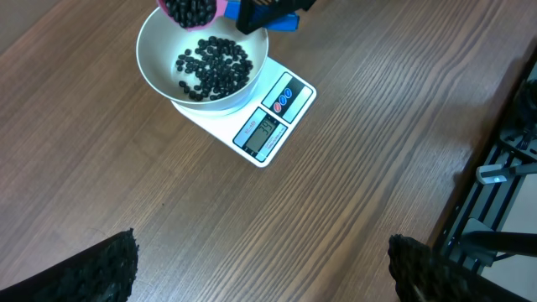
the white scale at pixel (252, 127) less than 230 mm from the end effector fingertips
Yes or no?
no
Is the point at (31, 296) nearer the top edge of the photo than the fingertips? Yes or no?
no
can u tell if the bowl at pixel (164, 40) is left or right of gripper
left
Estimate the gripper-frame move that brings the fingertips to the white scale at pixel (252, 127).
24 mm left, 72 mm down, 306 mm forward
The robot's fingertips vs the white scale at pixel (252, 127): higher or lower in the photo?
lower
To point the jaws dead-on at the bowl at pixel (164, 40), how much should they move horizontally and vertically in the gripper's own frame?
147 mm left, 45 mm up
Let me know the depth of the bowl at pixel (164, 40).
about 381 mm
